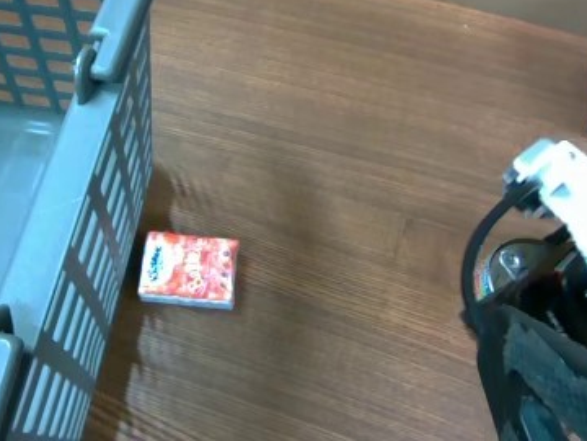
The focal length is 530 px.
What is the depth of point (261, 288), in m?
0.430
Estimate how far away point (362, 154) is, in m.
0.494
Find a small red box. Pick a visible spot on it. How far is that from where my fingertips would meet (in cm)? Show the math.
Where the fingertips would meet: at (210, 335), depth ≈ 9.5 cm
Small red box: at (188, 262), depth ≈ 41.1 cm
Ahead = object depth - fingertip depth = 41.1 - 9.5 = 31.6 cm
Right of the fingertips ≈ -2.1 cm
Down from the fingertips ≈ 5.4 cm
Distance = √(ahead² + right² + down²) = √(31.6² + (-2.1)² + 5.4²) = 32.1 cm
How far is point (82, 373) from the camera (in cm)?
30.4
